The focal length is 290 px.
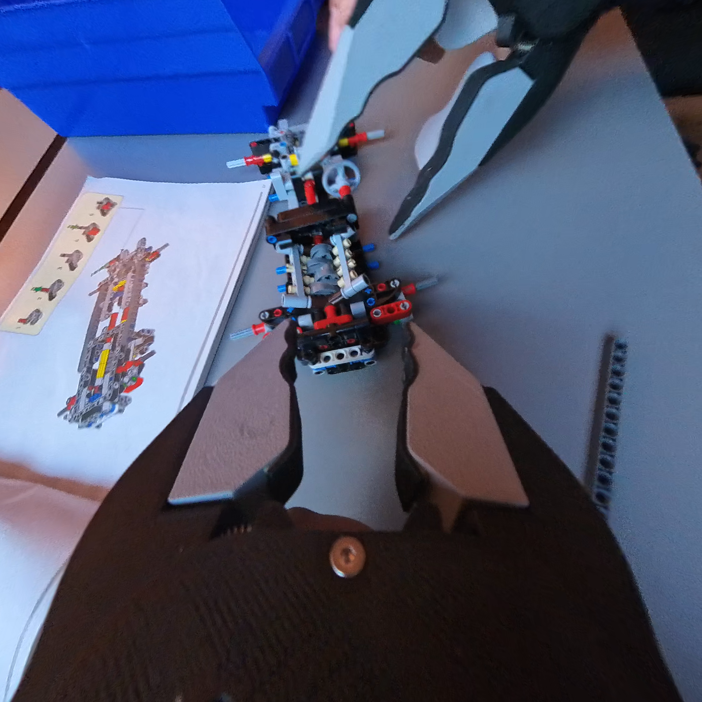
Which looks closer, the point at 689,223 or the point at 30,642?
the point at 30,642

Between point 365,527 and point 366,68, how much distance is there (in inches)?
8.64

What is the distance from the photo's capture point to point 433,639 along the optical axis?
0.135 feet

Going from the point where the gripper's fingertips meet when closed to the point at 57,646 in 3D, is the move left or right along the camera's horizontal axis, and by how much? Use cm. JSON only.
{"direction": "left", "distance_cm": 4.3}

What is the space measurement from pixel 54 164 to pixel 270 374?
42.6cm

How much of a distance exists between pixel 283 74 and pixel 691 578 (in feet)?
1.390

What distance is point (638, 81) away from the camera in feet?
0.789

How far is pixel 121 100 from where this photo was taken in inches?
10.77

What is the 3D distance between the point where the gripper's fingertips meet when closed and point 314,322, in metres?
0.026

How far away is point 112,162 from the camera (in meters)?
0.306

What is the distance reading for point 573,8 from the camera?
0.127 metres

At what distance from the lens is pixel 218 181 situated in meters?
0.271

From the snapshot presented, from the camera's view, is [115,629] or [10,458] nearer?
[115,629]

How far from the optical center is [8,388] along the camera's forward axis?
0.210 meters

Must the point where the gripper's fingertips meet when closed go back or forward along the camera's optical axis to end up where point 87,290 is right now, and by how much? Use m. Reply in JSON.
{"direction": "forward", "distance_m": 0.085}

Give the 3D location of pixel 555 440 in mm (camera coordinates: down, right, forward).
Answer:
(47, 108, 154)

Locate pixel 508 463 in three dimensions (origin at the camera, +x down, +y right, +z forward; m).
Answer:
(0.026, 0.037, 0.069)

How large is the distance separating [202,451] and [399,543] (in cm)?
5.0

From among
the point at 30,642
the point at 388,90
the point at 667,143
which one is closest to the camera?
the point at 30,642

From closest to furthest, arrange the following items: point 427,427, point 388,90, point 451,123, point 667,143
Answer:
point 427,427
point 451,123
point 667,143
point 388,90

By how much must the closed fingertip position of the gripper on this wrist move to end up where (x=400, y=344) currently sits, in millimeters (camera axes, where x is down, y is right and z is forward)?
(11, 32, 35)

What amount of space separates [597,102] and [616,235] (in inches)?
5.31

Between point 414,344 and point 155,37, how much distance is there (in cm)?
30.0

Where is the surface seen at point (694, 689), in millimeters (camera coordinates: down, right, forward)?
(132, 134, 115)

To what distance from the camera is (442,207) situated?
0.729ft

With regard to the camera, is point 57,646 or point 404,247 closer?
point 57,646

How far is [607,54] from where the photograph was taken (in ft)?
0.844
